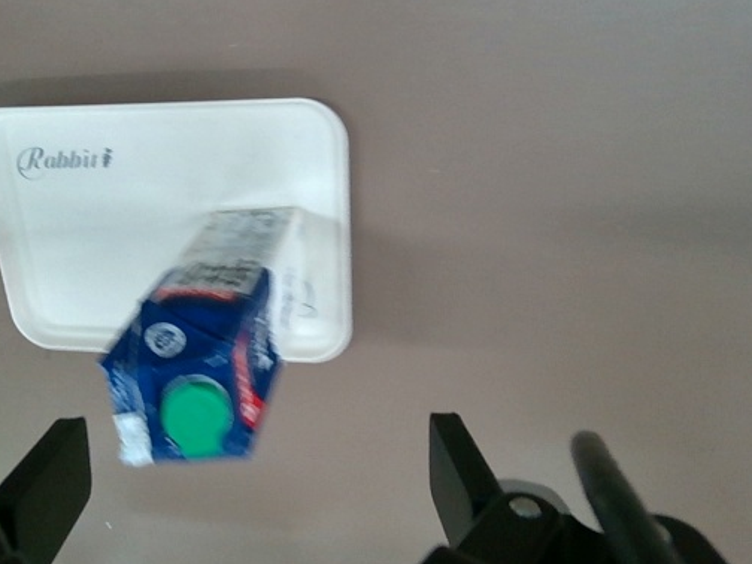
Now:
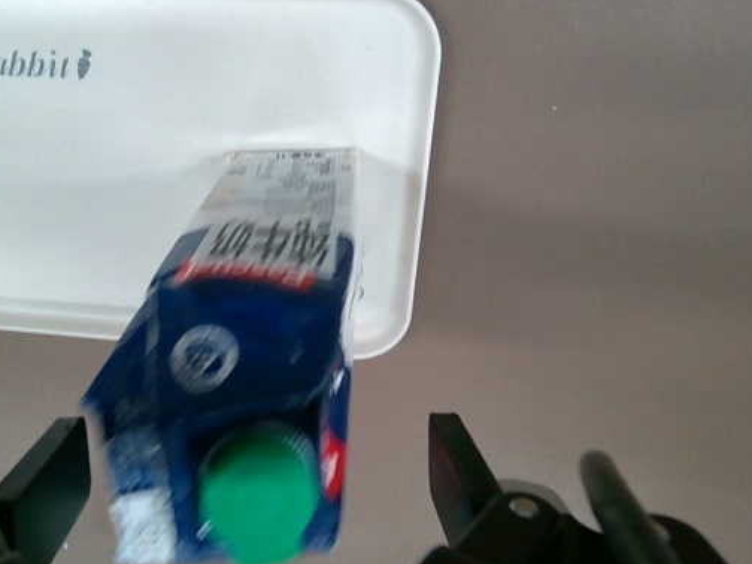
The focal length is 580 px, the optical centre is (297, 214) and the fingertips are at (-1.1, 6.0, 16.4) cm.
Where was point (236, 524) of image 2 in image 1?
[180, 431]
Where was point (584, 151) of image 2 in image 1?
[465, 200]
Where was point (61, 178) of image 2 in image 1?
[95, 236]
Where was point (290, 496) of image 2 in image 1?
[211, 415]
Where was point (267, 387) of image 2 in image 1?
[199, 356]
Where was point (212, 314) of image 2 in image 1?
[172, 315]
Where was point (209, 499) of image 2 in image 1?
[166, 416]
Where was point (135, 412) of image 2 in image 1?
[124, 369]
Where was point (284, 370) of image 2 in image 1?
[210, 345]
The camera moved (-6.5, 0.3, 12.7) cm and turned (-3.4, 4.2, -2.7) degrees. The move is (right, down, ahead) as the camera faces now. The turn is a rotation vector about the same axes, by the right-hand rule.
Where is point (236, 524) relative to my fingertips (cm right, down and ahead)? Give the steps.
Match in image 1: (180, 431)
Lens distortion: small
With the camera's turn undone = (180, 431) rotated by (3.4, -4.2, 2.7) degrees = (128, 389)
Disparity in y = 389 - 524 = -135 px
Pixels from centre = 389 - 214 = 175 px
Depth = (focal length * move down - pixels from centre * move ahead) / disparity = (580 * 0.3 - 175 * 12.7) / (-135) = (174 - 2222.5) / (-135) = -2048.5 / (-135) = 15.2 cm
Right of the camera = (x - centre x) * depth / focal length = (236 - 297) * 15.2 / 580 = -1.6 cm
Down from the camera = (y - centre y) * depth / focal length = (524 - 214) * 15.2 / 580 = 8.1 cm
From the fingertips = (right, down, depth) - fingertips = (-1.6, 8.1, 15.2) - (-1.1, 6.0, 16.4) = (-0.5, 2.1, -1.2) cm
Between the fingers? no
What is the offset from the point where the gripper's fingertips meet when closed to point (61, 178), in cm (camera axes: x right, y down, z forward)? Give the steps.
Match in image 1: (95, 236)
Lens distortion: small, but the parallax is too slight for a reliable depth
Depth by eye ~ 34.7 cm
Right of the camera = (x - centre x) * depth / focal length = (61 - 297) * 34.7 / 580 = -14.1 cm
Down from the camera = (y - centre y) * depth / focal length = (178 - 214) * 34.7 / 580 = -2.2 cm
From the fingertips = (right, down, depth) - fingertips = (-14.1, -2.2, 34.7) - (-1.1, 6.0, 16.4) = (-13.0, -8.2, 18.3) cm
Between the fingers? no
